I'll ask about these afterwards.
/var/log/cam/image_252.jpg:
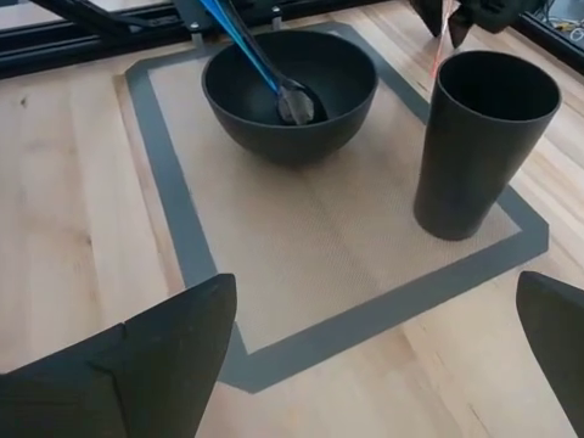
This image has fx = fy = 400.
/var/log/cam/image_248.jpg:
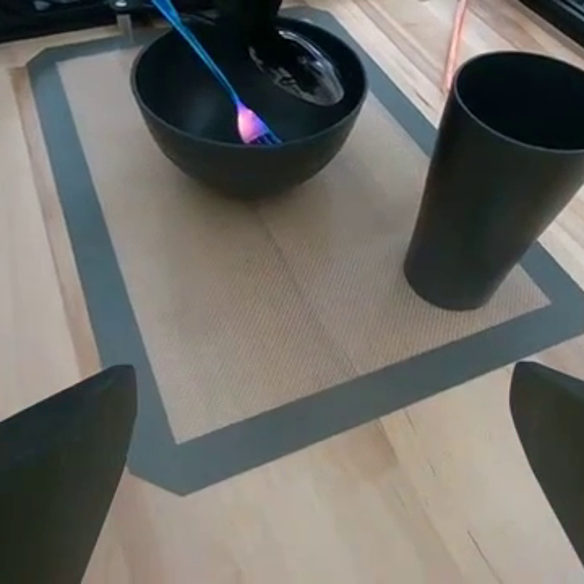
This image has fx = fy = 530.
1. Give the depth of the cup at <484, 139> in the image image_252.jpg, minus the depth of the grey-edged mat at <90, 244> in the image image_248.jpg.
-10.7 cm
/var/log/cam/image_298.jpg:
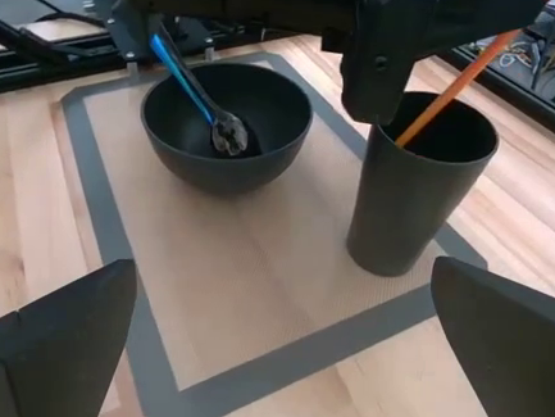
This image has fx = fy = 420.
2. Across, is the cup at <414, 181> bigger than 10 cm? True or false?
false
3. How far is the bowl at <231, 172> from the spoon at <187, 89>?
11.8 cm
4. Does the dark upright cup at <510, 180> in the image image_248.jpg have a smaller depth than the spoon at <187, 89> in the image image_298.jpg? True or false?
true
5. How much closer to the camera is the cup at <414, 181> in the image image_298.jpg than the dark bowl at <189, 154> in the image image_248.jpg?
5.3 cm
